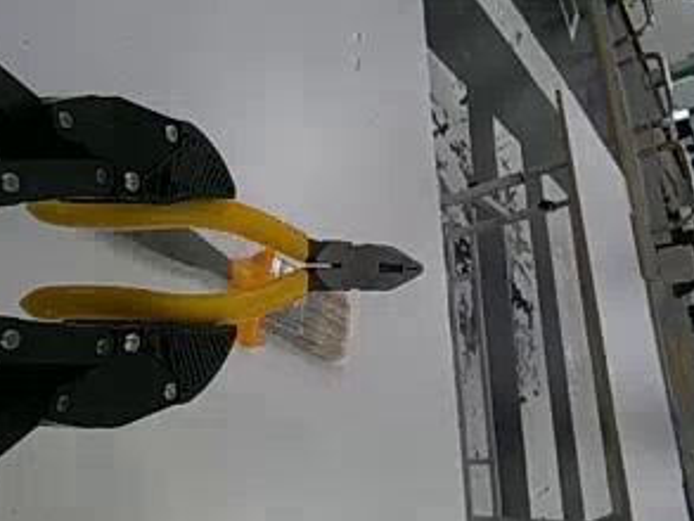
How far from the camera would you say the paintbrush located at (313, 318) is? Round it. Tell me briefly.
37 cm, roughly.
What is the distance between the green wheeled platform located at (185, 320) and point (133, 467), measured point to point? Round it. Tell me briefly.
I don't see any green wheeled platform in this image.
